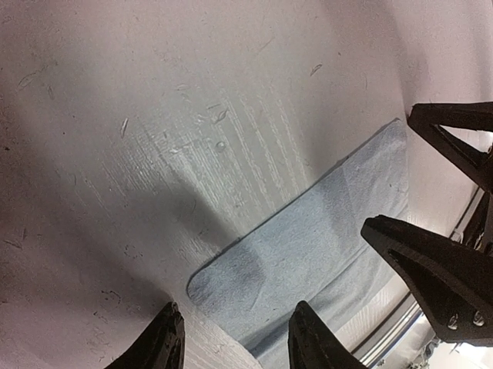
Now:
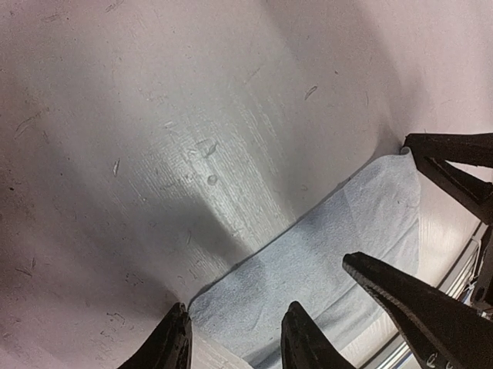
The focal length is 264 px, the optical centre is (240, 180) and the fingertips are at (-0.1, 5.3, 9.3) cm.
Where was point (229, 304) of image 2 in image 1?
[229, 281]
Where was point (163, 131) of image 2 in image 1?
[175, 94]
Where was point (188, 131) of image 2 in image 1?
[199, 96]
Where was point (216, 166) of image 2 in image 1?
[224, 133]
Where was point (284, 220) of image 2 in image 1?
[287, 193]
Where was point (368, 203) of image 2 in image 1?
[364, 183]
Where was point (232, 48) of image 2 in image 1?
[246, 18]
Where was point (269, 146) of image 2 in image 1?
[276, 117]
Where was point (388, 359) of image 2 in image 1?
[378, 344]
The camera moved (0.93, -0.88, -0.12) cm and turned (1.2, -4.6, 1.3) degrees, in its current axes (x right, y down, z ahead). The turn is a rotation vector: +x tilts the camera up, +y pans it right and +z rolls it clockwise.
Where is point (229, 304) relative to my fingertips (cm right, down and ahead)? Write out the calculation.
In image 1: (229, 281)
Lens distortion: noticeable, but triangulation still works here
Corrected for the turn = (229, 281) rotated by (-1.2, 4.6, -1.3) degrees = (253, 287)
Disparity in x = 253 - 229 = 24 px
Pixels from centre = 253 - 240 = 13 px
Depth = (focal length * move right - pixels from centre * move ahead) / disparity = (264 * 0.93 - 13 * (-0.12)) / 24 = (245.52 - (-1.56)) / 24 = 247.08 / 24 = 10.3 cm
Right of the camera ≈ -0.4 cm
Down from the camera ≈ 5.2 cm
Offset = (right, down, depth) - fingertips = (-0.4, 5.2, 10.3) - (-0.1, 5.3, 9.3) = (-0.3, -0.1, 1.0) cm
If I closed now, would that point be between the fingertips? maybe
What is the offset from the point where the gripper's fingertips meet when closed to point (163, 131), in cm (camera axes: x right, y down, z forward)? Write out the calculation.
In image 1: (175, 94)
Lens distortion: small
Corrected for the turn = (175, 94) rotated by (-1.2, 4.6, -1.3) degrees = (196, 103)
Disparity in x = 196 - 163 = 33 px
Pixels from centre = 196 - 240 = -44 px
Depth = (focal length * move right - pixels from centre * move ahead) / disparity = (264 * 0.93 - (-44) * (-0.12)) / 33 = (245.52 - 5.28) / 33 = 240.24 / 33 = 7.3 cm
Right of the camera = (x - centre x) * depth / focal length = (163 - 240) * 7.3 / 264 = -2.1 cm
Down from the camera = (y - centre y) * depth / focal length = (131 - 180) * 7.3 / 264 = -1.4 cm
Offset = (right, down, depth) - fingertips = (-2.1, -1.4, 7.3) - (-0.1, 5.3, 9.3) = (-2.0, -6.7, -2.0) cm
If I closed now, would that point be between the fingertips? no
